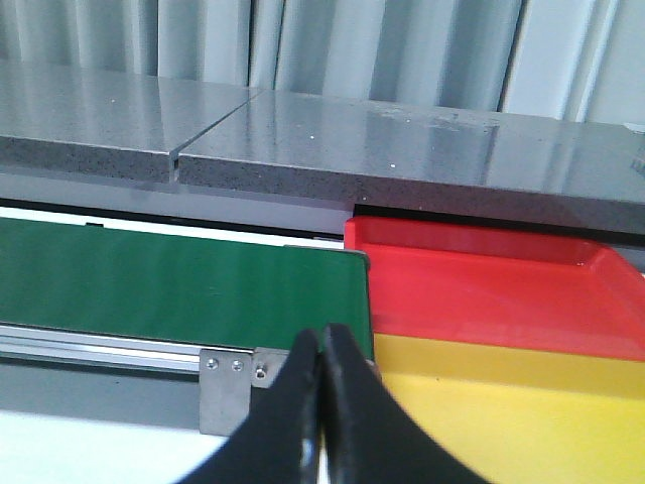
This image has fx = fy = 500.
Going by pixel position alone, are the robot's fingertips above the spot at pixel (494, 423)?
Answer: yes
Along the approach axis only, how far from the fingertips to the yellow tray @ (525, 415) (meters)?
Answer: 0.203
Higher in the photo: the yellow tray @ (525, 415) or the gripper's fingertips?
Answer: the gripper's fingertips
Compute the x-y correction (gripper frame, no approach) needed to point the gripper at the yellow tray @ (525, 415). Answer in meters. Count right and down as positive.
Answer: [0.149, 0.189]
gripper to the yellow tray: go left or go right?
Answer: right
